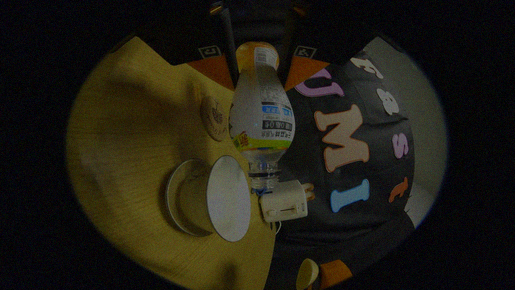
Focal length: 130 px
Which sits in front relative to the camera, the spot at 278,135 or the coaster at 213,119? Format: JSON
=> {"answer": "spot at 278,135"}
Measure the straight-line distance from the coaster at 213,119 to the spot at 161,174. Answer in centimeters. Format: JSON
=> {"answer_cm": 14.0}
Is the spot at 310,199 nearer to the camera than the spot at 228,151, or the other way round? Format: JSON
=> {"answer": "spot at 228,151"}
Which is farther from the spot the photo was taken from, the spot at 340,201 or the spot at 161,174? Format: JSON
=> {"answer": "spot at 340,201"}
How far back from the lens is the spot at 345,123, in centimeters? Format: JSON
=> {"answer_cm": 62.5}
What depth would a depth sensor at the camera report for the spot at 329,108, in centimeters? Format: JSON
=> {"answer_cm": 64.4}
